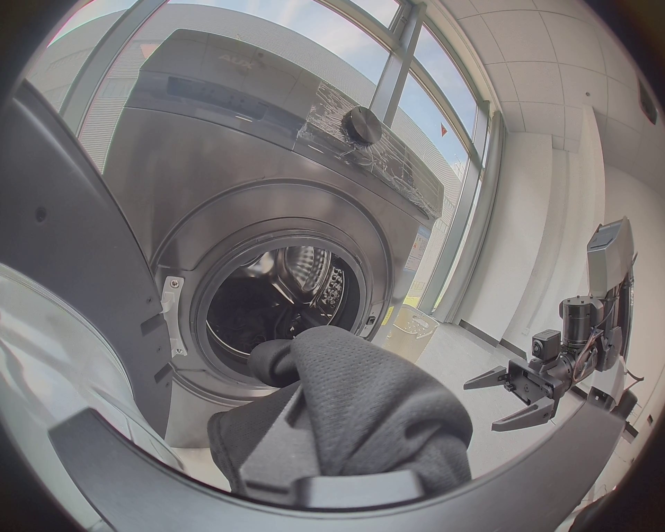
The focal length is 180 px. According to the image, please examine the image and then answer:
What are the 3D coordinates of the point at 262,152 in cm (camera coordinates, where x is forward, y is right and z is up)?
(17.5, -7.8, 12.7)

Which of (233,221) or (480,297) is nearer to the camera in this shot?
(233,221)

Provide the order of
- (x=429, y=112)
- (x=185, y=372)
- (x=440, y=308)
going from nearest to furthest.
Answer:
(x=185, y=372), (x=429, y=112), (x=440, y=308)

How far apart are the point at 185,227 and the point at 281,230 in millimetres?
118

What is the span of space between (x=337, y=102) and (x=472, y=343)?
7.644ft

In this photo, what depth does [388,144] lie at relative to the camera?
0.253m

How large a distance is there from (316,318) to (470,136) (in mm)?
2328

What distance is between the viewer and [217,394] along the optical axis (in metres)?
0.264

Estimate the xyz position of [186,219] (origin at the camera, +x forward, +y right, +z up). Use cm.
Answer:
(16.2, -16.1, 5.1)

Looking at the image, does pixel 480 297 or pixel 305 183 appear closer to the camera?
pixel 305 183

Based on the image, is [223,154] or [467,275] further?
[467,275]

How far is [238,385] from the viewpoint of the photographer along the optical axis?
28.3 cm

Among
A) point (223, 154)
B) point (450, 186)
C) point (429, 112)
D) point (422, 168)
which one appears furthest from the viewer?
point (450, 186)

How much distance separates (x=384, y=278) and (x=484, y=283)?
7.464 ft

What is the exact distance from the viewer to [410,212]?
0.333 m

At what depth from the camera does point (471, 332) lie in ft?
6.096

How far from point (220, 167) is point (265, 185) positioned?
55mm

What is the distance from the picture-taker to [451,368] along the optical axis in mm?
1039

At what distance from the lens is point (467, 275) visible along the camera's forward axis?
1.775 metres

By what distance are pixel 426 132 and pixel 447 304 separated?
178.9 centimetres

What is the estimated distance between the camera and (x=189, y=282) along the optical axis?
0.617 ft

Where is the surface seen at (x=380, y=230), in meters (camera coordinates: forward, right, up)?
(0.310, 0.085, 0.062)

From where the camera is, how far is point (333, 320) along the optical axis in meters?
0.424
